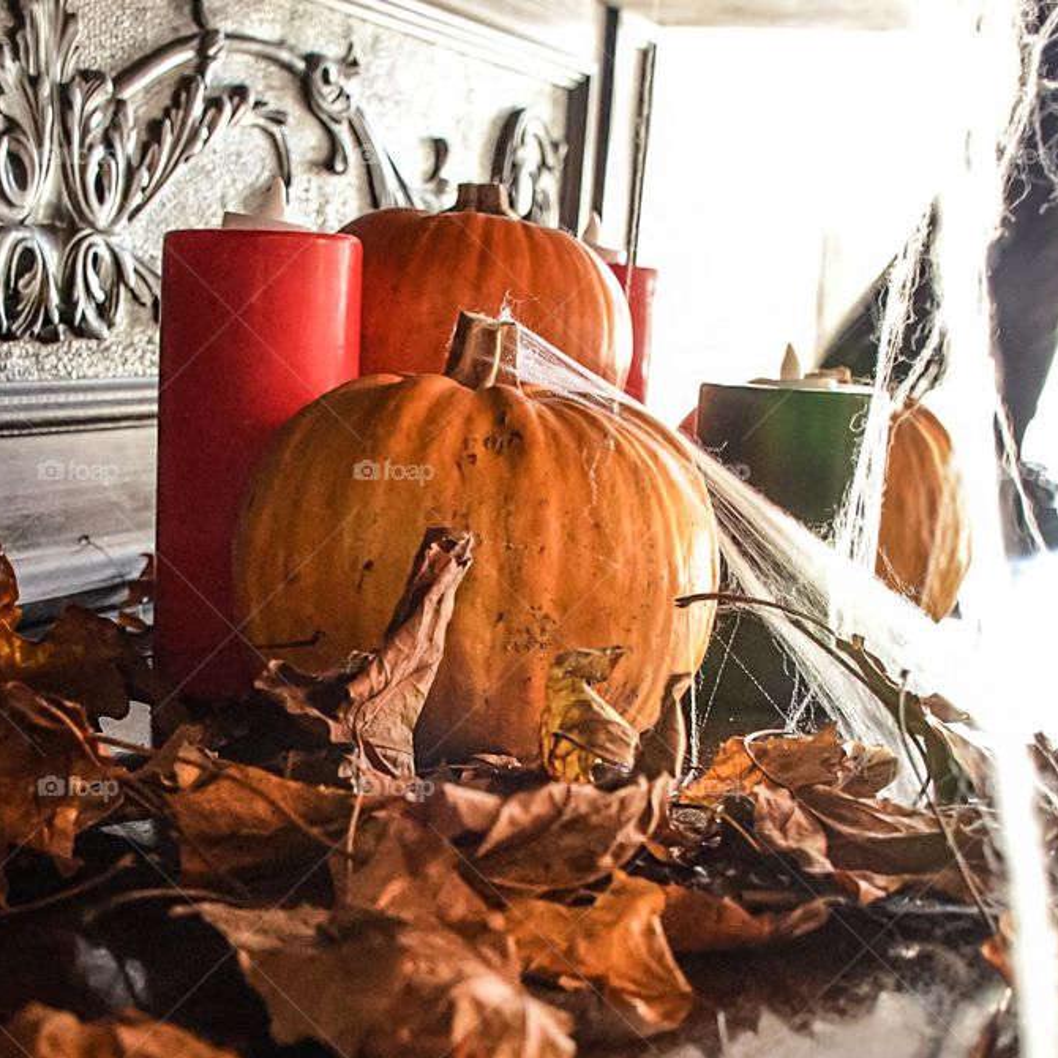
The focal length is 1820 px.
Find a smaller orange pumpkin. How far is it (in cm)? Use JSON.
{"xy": [482, 283], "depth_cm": 76.6}
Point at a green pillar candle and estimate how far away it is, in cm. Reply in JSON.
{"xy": [799, 482], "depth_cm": 73.5}
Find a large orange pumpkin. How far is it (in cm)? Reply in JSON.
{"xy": [528, 520], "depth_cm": 61.7}
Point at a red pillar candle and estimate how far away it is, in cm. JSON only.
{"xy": [231, 412], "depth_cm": 66.0}
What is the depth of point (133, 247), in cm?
96.4
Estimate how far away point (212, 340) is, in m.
0.65
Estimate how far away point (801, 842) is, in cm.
53.3
